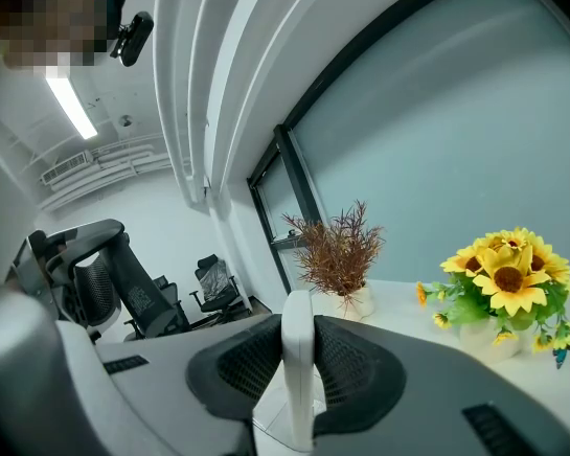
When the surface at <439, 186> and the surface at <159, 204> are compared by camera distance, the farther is the surface at <159, 204>.
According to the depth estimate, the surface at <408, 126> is 0.5 meters from the camera.
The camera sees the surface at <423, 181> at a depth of 0.5 meters.
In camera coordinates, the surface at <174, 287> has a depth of 1.8 meters.
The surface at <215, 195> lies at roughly 2.4 meters from the camera.
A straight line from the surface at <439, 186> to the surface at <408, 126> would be 0.3 meters long.
